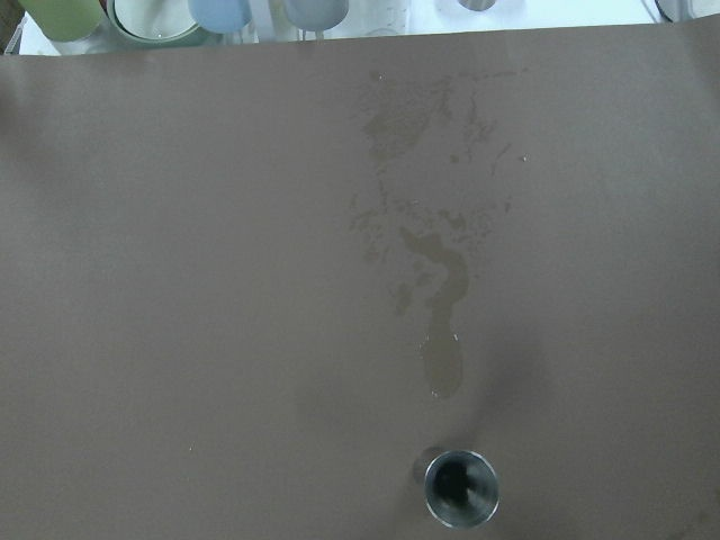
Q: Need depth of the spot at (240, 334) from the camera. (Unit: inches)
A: It's about 18.6 in away.
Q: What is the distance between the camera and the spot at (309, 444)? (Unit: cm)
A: 44.6 cm from the camera.
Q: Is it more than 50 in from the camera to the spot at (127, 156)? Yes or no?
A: No.
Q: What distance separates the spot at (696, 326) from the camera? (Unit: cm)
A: Maybe 47.1 cm.
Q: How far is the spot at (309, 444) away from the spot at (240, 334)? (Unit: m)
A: Estimated: 0.115 m.
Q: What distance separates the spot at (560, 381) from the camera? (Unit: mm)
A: The spot at (560, 381) sits about 459 mm away.
